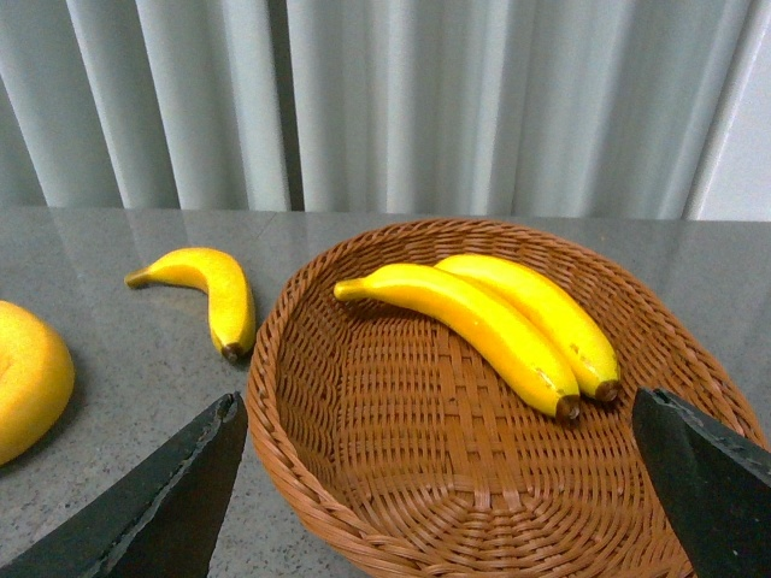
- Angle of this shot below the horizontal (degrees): 29 degrees
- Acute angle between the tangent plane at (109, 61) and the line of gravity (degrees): 2 degrees
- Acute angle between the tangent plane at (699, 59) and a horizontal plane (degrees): 88 degrees
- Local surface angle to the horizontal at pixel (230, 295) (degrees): 4 degrees
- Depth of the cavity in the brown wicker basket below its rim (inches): 2 inches
